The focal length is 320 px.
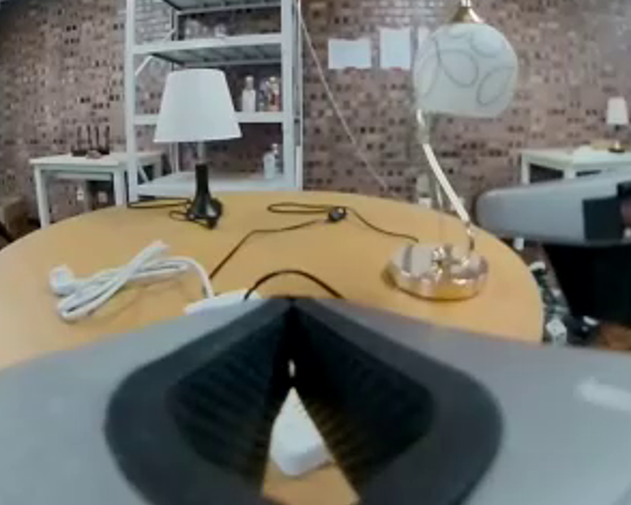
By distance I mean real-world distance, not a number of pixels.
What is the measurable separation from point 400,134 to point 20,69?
10.385 feet

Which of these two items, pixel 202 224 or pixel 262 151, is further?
pixel 262 151

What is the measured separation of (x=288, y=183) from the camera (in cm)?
152.5

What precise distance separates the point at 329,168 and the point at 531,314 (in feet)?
5.974

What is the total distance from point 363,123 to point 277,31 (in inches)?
32.86

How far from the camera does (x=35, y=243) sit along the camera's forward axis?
49.4 cm

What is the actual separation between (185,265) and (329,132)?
1723 millimetres

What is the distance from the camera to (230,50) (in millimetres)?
1402

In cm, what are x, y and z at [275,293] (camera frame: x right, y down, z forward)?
(-5.2, 5.6, 44.7)

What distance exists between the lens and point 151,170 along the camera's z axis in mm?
2001

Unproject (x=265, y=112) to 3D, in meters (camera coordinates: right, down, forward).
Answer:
(-0.235, -0.658, 1.422)

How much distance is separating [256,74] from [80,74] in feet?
4.782

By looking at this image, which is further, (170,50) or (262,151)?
(262,151)

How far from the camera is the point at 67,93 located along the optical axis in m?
1.854

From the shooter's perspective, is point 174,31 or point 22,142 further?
point 22,142

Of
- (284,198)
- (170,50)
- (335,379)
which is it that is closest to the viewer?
(335,379)

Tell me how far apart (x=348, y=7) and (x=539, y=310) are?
6.718ft

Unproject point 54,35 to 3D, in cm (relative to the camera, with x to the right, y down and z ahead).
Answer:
(-210.8, -158.9, 166.1)

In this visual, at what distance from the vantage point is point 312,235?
656 millimetres

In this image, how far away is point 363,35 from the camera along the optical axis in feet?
5.666

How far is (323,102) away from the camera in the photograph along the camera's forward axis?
1900mm

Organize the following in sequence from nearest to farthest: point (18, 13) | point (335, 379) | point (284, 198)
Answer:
point (335, 379) → point (284, 198) → point (18, 13)

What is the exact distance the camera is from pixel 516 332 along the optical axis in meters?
0.347
